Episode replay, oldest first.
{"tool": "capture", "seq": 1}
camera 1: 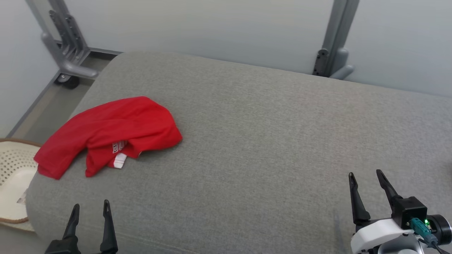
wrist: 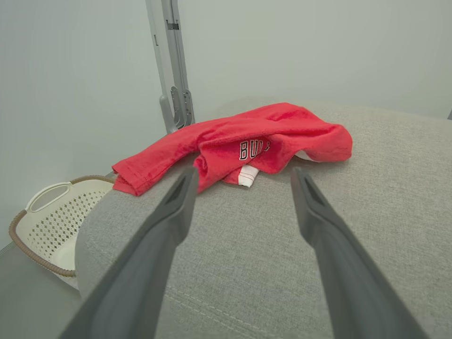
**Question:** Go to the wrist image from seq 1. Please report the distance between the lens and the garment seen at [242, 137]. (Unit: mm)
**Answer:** 274

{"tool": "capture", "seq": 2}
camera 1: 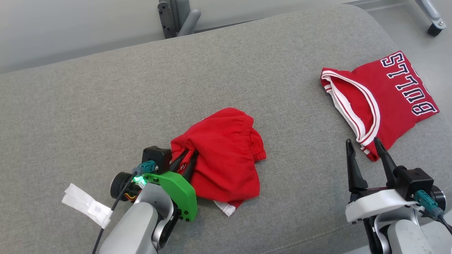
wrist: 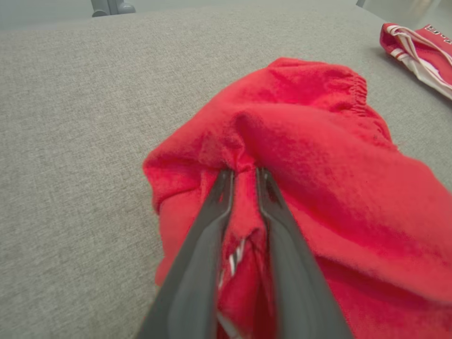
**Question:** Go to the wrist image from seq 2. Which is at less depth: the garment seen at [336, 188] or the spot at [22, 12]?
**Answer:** garment seen at [336, 188]

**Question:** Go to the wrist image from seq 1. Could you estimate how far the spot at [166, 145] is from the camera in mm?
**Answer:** 314

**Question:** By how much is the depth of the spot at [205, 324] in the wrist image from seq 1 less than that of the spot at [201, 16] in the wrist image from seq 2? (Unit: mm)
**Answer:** 94

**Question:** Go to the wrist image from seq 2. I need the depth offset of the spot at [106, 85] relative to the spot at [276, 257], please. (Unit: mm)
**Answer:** 119

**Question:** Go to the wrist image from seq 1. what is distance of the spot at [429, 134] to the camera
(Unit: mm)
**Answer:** 346

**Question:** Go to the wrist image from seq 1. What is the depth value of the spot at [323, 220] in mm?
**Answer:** 79

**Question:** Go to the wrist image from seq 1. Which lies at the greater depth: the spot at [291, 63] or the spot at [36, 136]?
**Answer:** spot at [291, 63]

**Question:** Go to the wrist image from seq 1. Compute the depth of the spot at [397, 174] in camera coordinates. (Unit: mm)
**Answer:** 273

